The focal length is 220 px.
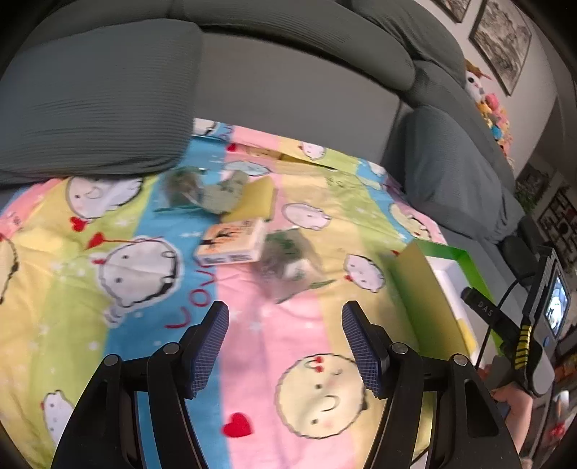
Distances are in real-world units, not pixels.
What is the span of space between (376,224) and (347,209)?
69 mm

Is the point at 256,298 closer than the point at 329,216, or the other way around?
the point at 256,298

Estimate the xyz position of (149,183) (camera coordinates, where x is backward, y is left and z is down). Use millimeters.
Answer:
(-319, 234, -110)

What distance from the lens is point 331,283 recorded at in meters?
0.281

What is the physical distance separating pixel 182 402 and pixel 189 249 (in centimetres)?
22.8

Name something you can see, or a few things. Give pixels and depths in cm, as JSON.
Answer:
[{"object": "cartoon-print blanket", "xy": [108, 253], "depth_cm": 20.9}, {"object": "small printed carton", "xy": [231, 242], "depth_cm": 22.7}]

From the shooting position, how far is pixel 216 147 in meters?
0.492

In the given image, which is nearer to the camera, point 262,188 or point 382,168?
point 262,188

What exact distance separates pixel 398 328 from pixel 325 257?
14.4 cm

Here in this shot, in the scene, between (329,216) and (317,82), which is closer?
(329,216)

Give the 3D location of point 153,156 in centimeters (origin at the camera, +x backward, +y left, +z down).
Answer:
(-30.7, 22.3, -15.4)

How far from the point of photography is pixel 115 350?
14.7 cm

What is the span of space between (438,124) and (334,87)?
12.43 inches

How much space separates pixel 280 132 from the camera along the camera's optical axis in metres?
0.516

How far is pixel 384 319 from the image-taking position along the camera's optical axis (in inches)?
10.36

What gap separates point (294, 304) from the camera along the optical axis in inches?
9.70

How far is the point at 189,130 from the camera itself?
14.07 inches

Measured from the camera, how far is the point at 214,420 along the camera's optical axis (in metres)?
0.138
